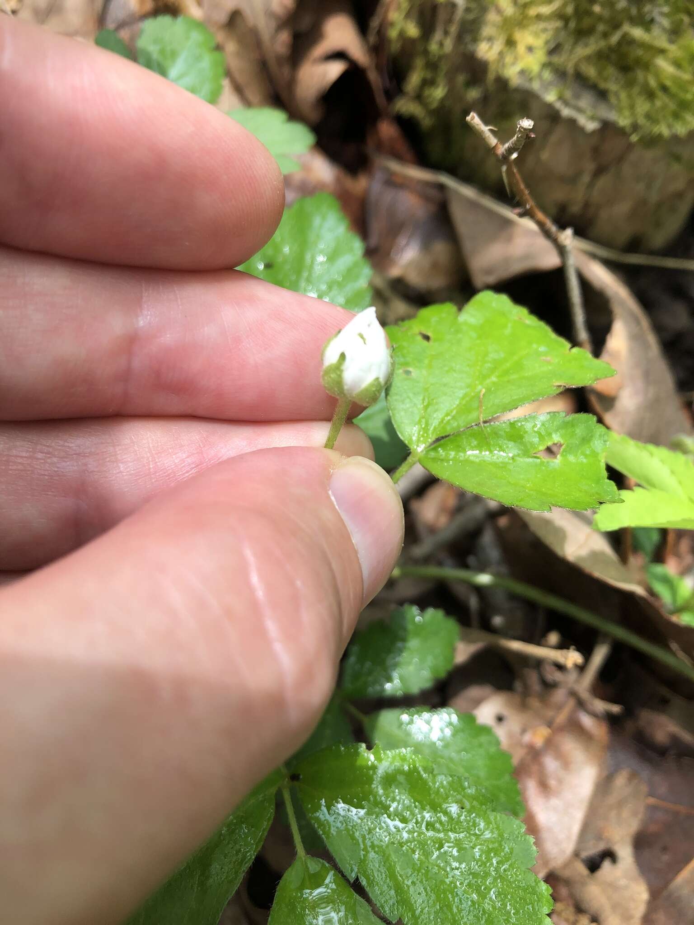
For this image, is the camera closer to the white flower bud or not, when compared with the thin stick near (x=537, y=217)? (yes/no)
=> Yes.
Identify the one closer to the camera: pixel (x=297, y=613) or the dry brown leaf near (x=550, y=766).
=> Of pixel (x=297, y=613) and the dry brown leaf near (x=550, y=766), the one in front from the camera's view is pixel (x=297, y=613).
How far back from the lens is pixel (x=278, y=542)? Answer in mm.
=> The camera is separated from pixel (x=278, y=542) by 95 mm.
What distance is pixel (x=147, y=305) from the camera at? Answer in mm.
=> The estimated depth of pixel (x=147, y=305) from the camera is 134 mm.
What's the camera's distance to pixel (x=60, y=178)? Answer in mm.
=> Seen from the camera, pixel (x=60, y=178) lies at a depth of 120 mm.
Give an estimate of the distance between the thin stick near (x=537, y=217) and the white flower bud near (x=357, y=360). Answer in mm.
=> The distance of the thin stick near (x=537, y=217) from the white flower bud near (x=357, y=360) is about 51 mm.
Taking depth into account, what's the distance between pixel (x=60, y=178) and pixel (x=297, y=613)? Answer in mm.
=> The real-world distance between pixel (x=60, y=178) and pixel (x=297, y=613) is approximately 73 mm.
